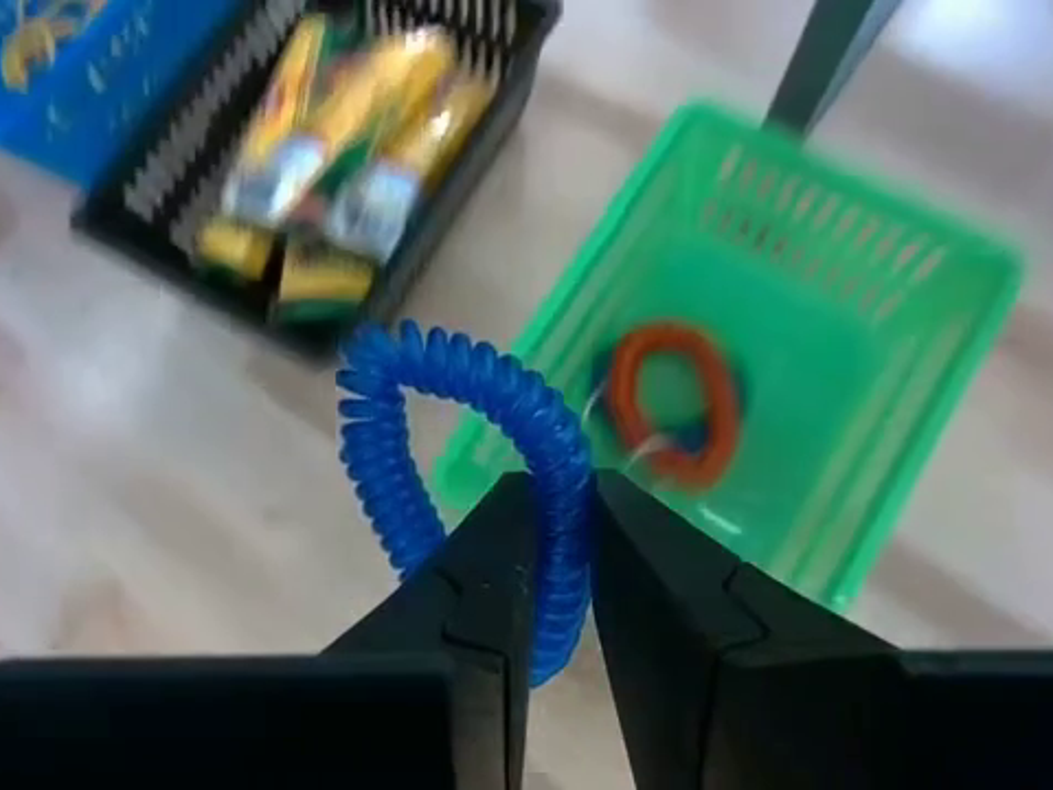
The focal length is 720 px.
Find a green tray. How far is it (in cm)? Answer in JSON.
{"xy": [850, 292], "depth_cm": 25.2}
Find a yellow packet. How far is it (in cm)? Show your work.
Position in the image: (376, 198)
Edges: (349, 246), (458, 81)
Size in pixels = sqrt((458 - 349)**2 + (246 - 81)**2) = 198 px
Real size ~ 7.3 cm
Distance from the camera = focal length * real size / size in pixels = 720 * 7.3 / 198 = 26.5 cm
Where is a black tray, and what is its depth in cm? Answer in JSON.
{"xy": [152, 198], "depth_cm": 25.7}
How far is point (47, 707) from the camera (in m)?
0.035
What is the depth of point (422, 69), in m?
0.253
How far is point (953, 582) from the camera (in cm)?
23.5
